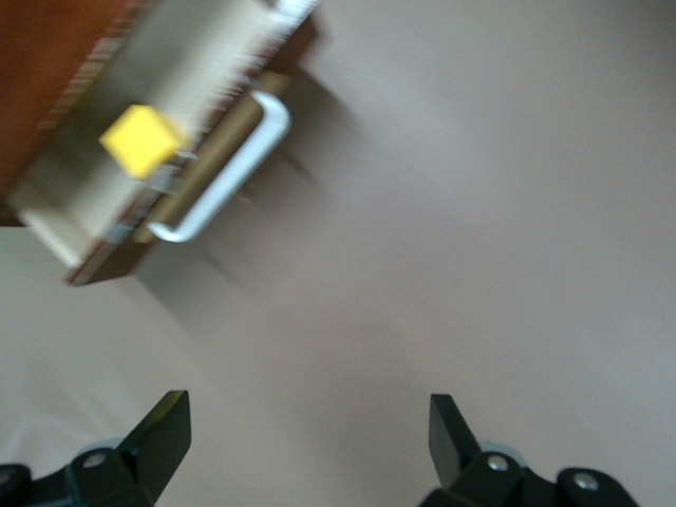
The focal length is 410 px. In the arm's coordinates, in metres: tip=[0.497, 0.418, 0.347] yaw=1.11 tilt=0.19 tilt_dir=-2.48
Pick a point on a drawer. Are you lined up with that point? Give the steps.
Drawer: at (201, 174)
Going straight down, the gripper lands at: (377, 292)
Offset right in the image ≈ -0.149 m
Offset up in the image ≈ 0.127 m
Image right, in the arm's axes = (cos(yaw), sin(yaw)) = (cos(1.11), sin(1.11)) = (0.445, 0.896)
Image up, in the arm's axes = (-sin(yaw), cos(yaw)) = (-0.896, 0.445)
Move = offset right × image right + offset up × image up = -0.149 × (0.445, 0.896) + 0.127 × (-0.896, 0.445) = (-0.180, -0.077) m
New position = tip + move = (0.497, 0.418) + (-0.180, -0.077) = (0.317, 0.341) m
Length of the move = √((-0.180)² + (-0.077)²) = 0.196 m
Lined up (within 0.02 m)? 0.196 ≥ 0.02, so no
